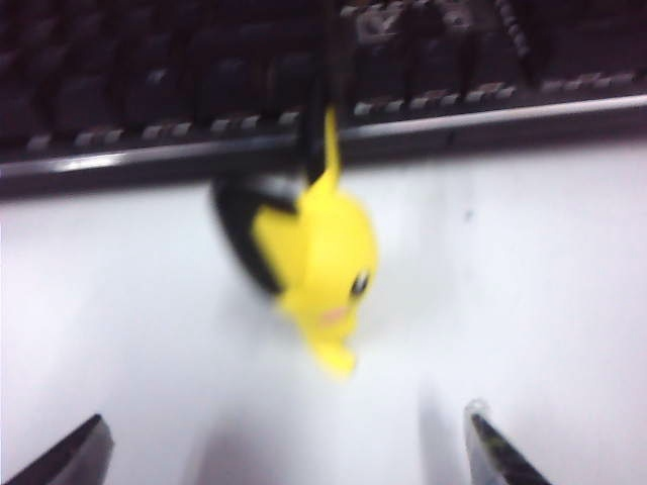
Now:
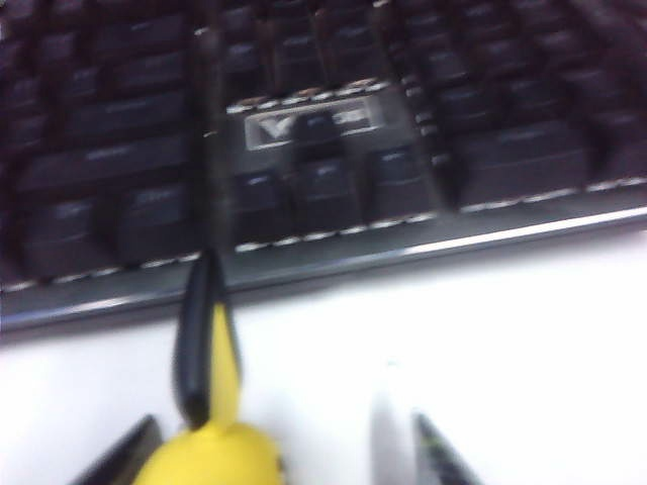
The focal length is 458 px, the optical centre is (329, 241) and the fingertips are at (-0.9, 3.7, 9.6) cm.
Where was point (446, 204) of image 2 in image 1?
[528, 82]
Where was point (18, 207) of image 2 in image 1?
[188, 63]
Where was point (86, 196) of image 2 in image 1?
[240, 56]
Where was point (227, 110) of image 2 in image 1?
[342, 9]
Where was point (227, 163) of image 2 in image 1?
[342, 50]
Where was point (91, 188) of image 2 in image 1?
[244, 51]
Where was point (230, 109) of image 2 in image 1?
[344, 8]
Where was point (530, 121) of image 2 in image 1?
[605, 15]
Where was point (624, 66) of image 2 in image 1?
out of view
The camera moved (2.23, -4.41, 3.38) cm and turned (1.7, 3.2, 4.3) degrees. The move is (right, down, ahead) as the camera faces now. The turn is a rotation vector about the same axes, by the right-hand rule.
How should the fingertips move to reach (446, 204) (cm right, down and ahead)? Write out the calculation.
In image 1: (528, 82)
Lens distortion: small
With the camera's turn undone = (528, 82) rotated by (-1.7, -3.2, -4.3) degrees = (485, 87)
Shift in y = 87 − 204 = -117 px
Pixels from centre = 87 − 241 = -154 px
Depth = (focal length × move down − pixels from centre × move ahead) ÷ shift = (458 × (-4.41) − (-154) × 3.38) ÷ (-117) = (-2019.78 − (-520.52)) ÷ (-117) = -1499.26 ÷ (-117) = 12.8 cm
Right of the camera = (x − centre x) × depth ÷ focal length = (446 − 329) × 12.8 ÷ 458 = 3.3 cm
Down from the camera = (y − centre y) × depth ÷ focal length = (204 − 241) × 12.8 ÷ 458 = -1.0 cm
Offset = (right, down, depth) − fingertips = (3.3, -1.0, 12.8) − (-0.9, 3.7, 9.6) = (4.2, -4.7, 3.2) cm
Would the fingertips close on that exact spot? no
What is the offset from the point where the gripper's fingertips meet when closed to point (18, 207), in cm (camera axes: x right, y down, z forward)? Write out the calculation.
In image 1: (188, 63)
Lens distortion: small
With the camera's turn undone = (188, 63) rotated by (-1.7, -3.2, -4.3) degrees = (149, 87)
Shift in x = 149 − 18 = 131 px
Pixels from centre = 149 − 329 = -180 px
Depth = (focal length × move right − pixels from centre × move ahead) ÷ shift = (458 × 2.23 − (-180) × 3.38) ÷ 131 = (1021.34 − (-608.4)) ÷ 131 = 1629.74 ÷ 131 = 12.4 cm
Right of the camera = (x − centre x) × depth ÷ focal length = (18 − 329) × 12.4 ÷ 458 = -8.4 cm
Down from the camera = (y − centre y) × depth ÷ focal length = (207 − 241) × 12.4 ÷ 458 = -0.9 cm
Offset = (right, down, depth) − fingertips = (-8.4, -0.9, 12.4) − (-0.9, 3.7, 9.6) = (-7.5, -4.6, 2.8) cm
Would the fingertips close on that exact spot? no
